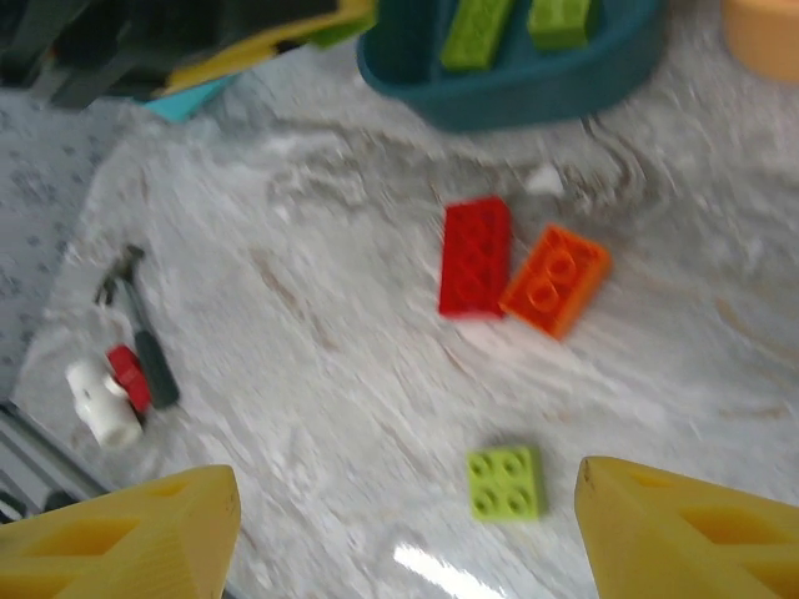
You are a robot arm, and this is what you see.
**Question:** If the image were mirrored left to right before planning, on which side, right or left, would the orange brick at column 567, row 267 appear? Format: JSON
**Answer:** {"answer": "left"}

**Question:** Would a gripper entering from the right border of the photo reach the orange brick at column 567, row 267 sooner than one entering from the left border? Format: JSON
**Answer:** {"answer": "yes"}

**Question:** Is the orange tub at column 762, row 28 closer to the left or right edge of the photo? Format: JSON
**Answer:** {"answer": "right"}

